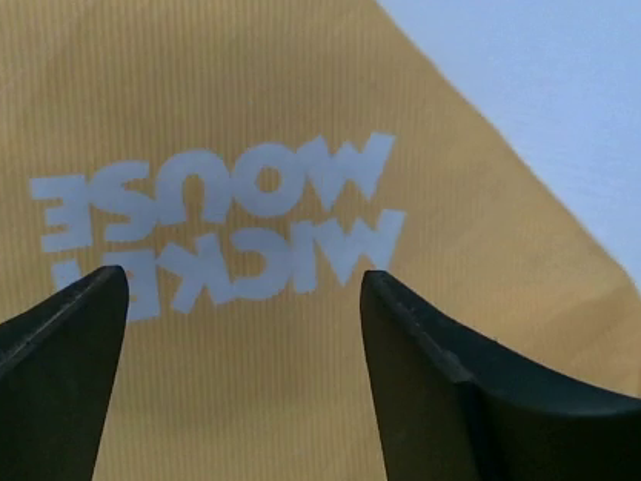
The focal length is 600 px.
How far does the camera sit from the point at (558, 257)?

Approximately 9.3 inches.

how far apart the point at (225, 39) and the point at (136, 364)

That's roughly 4.3 inches.

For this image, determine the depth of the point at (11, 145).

I'd estimate 6.7 inches.

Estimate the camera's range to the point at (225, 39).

It's about 7.2 inches away.

